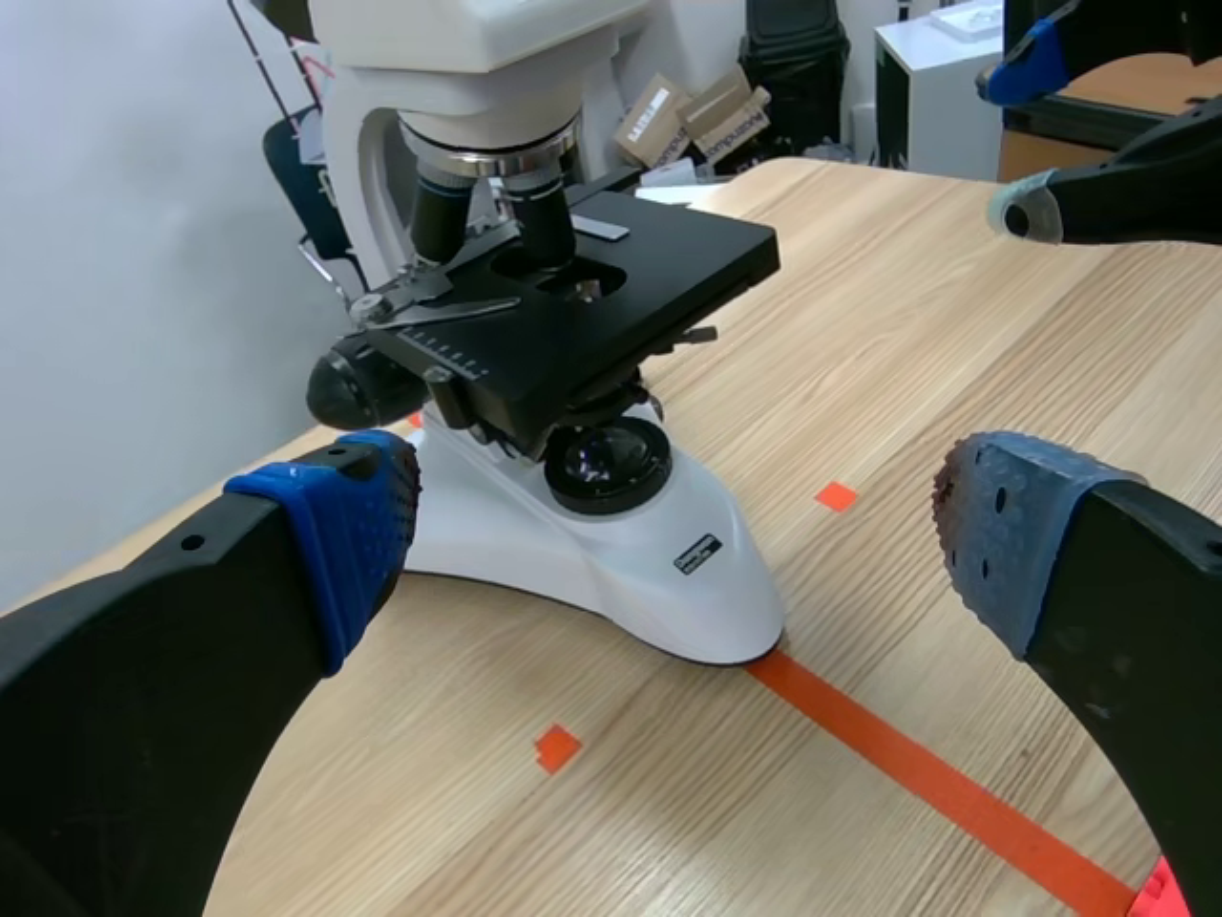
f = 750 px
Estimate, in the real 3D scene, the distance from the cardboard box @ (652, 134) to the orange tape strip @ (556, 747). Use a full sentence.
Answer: As the crow flies, the cardboard box @ (652, 134) to the orange tape strip @ (556, 747) is 2112mm.
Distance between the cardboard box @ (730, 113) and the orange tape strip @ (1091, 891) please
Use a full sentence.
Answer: As the crow flies, the cardboard box @ (730, 113) to the orange tape strip @ (1091, 891) is 2226mm.
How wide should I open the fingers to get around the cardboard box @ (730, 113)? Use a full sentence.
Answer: The width of the cardboard box @ (730, 113) is 231mm.
